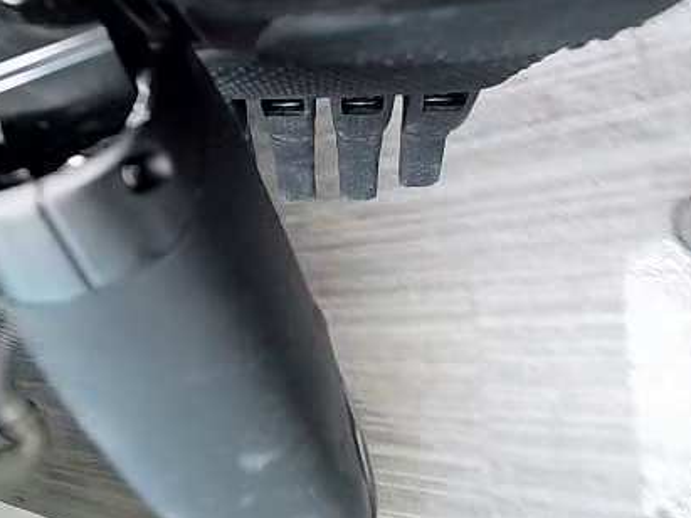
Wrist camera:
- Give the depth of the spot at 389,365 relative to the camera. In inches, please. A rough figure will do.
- ~26 inches
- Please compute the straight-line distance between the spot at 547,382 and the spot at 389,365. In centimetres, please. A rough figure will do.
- ~19 centimetres
